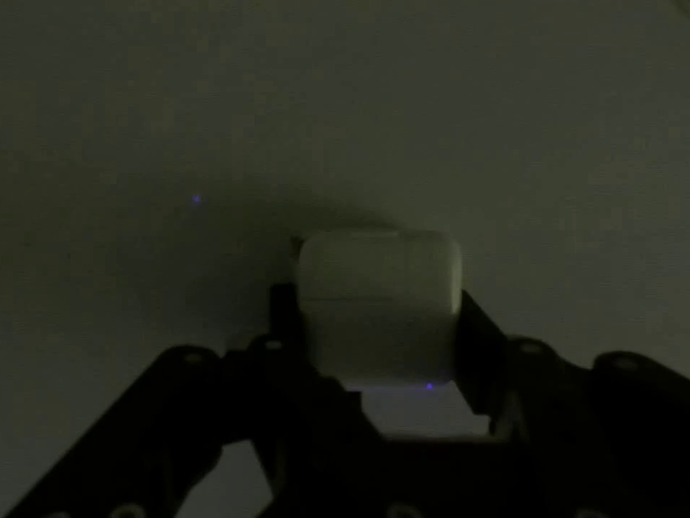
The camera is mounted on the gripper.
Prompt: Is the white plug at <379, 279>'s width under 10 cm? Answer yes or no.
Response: Yes.

